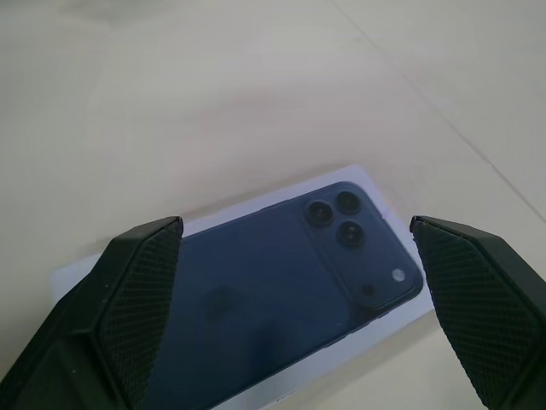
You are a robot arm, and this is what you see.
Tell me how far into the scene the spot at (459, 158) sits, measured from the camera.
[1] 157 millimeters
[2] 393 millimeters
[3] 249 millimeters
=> 3
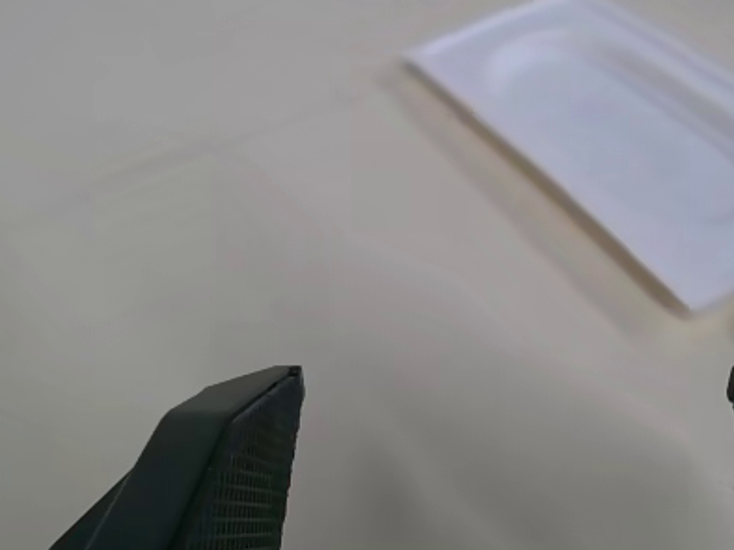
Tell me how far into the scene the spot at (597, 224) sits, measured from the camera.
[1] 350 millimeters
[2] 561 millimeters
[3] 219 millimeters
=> 3
